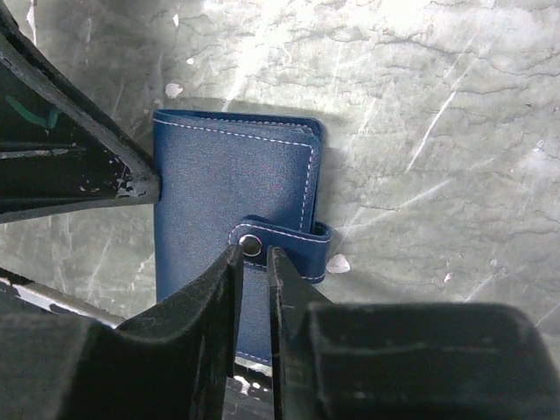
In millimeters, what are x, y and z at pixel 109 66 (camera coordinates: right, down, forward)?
(-81, -68, 177)

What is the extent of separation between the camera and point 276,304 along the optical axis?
89 millimetres

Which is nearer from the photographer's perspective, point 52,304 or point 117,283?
point 117,283

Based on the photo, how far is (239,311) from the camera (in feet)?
0.46

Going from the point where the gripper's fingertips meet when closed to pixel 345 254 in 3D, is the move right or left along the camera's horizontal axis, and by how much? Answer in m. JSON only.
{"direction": "right", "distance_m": 0.038}

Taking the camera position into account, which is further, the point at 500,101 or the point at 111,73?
the point at 111,73

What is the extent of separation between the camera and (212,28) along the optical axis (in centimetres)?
15.5

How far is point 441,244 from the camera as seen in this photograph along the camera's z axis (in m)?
0.15

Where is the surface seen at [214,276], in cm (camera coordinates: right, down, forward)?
(-1.8, 1.9, 10.7)

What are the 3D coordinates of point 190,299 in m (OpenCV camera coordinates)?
(-0.021, 0.021, 0.090)

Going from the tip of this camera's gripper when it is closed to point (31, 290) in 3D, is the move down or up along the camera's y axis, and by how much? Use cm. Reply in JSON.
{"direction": "down", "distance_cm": 3.6}

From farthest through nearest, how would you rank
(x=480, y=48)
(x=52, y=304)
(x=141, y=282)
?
(x=52, y=304), (x=141, y=282), (x=480, y=48)

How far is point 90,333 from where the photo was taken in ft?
0.11

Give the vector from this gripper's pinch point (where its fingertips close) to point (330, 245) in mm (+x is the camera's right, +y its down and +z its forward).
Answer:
(32, -3, 16)

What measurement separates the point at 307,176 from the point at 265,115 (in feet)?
0.11

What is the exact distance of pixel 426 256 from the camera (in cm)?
15.2

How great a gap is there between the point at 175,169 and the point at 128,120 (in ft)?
0.15

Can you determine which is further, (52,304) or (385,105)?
(52,304)

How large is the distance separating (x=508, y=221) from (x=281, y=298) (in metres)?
0.10

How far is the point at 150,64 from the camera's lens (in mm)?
169

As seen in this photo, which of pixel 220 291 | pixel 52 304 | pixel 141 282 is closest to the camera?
pixel 220 291

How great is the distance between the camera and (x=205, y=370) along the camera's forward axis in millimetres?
70

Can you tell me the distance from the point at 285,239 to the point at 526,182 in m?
0.09

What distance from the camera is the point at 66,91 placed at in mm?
153

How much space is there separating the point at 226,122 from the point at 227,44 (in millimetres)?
35

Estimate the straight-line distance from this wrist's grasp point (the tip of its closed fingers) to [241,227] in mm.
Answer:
14

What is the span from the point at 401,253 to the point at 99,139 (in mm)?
127
